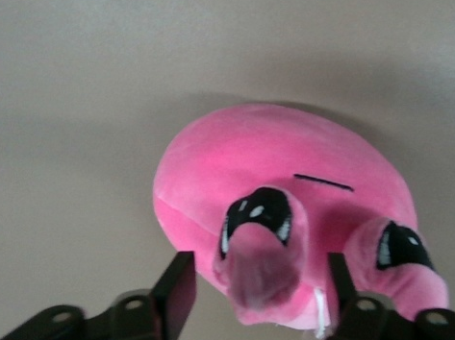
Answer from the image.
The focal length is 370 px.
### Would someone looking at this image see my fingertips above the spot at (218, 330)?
Yes.

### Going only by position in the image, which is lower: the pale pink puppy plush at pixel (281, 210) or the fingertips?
The fingertips.

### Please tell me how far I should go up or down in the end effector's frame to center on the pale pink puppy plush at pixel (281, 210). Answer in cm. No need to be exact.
3 centimetres up.

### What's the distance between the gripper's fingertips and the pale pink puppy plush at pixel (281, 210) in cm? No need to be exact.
3 centimetres.

